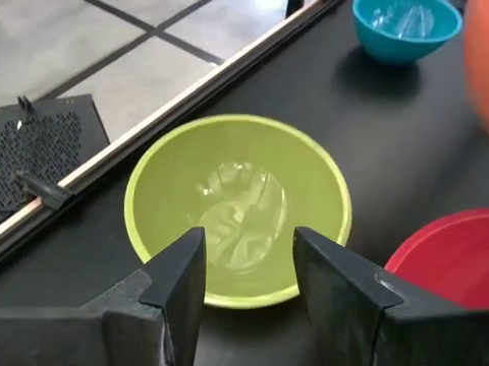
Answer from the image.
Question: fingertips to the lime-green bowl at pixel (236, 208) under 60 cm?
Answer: Yes

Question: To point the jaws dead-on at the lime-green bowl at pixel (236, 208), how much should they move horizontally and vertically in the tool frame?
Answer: Right: 0.9 cm, down: 9.3 cm

